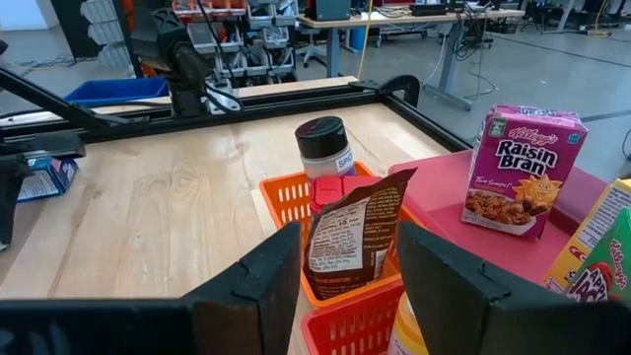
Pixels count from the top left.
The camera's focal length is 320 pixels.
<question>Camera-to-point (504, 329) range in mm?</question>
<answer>54 mm</answer>
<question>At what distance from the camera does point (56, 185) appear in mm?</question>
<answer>382 mm</answer>
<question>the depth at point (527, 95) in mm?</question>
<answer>3023 mm</answer>
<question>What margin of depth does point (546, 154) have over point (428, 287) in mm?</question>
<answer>189 mm</answer>
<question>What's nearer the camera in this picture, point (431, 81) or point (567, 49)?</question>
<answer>point (431, 81)</answer>
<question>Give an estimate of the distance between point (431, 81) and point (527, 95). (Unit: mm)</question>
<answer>903 mm</answer>
